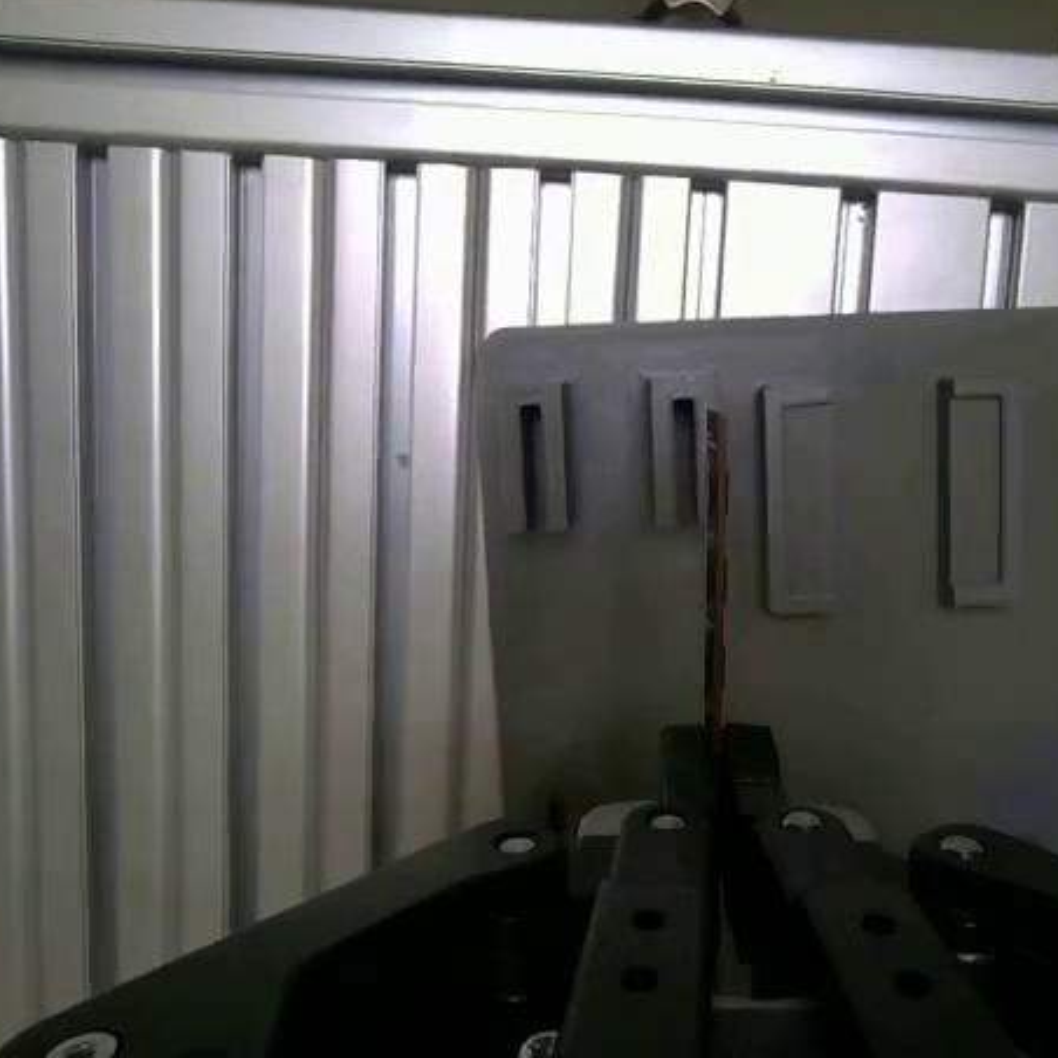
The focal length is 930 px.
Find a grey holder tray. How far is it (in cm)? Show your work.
Position in the image: (1000, 513)
Endpoints: (909, 314), (909, 836)
Size in the image = 836 - 314 = 522 px
Actual size: about 14.1 cm
Depth = focal length * actual size / size in the image = 930 * 14.1 / 522 = 25.1 cm
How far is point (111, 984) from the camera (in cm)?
26.0
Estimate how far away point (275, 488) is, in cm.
24.6
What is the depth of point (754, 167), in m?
0.238
